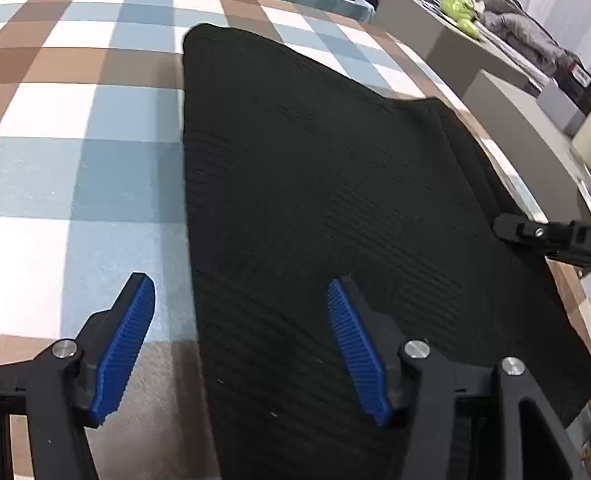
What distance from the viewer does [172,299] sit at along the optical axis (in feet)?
0.55

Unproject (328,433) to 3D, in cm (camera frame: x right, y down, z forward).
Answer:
(1.8, 8.9, 14.4)

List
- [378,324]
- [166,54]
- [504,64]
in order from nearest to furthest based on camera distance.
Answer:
[378,324] → [166,54] → [504,64]

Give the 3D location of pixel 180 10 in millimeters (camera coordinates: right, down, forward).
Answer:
(-144, -302, 372)

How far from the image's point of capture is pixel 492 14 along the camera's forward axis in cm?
228.4

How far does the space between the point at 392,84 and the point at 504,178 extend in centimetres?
21.3

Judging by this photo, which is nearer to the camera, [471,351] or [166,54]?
[471,351]

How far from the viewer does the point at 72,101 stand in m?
0.21

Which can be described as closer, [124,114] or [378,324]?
[378,324]

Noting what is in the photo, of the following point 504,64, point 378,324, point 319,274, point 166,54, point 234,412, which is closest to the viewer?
point 378,324

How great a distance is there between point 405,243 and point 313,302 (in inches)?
3.79

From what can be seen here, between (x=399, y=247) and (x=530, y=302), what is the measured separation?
0.15 m

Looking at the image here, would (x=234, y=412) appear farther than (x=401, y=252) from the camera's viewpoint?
No

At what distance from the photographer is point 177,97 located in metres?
0.26

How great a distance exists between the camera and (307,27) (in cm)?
48.2

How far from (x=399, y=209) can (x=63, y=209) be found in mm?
232

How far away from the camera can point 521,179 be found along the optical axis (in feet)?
1.70

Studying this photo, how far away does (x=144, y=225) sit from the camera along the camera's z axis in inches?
7.29

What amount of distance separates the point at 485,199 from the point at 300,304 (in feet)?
0.86

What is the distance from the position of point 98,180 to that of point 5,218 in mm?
64

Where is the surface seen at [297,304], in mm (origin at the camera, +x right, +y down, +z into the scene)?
(1, 33, 178)

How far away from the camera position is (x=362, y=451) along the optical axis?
0.471 ft

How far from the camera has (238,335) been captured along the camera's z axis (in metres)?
0.15
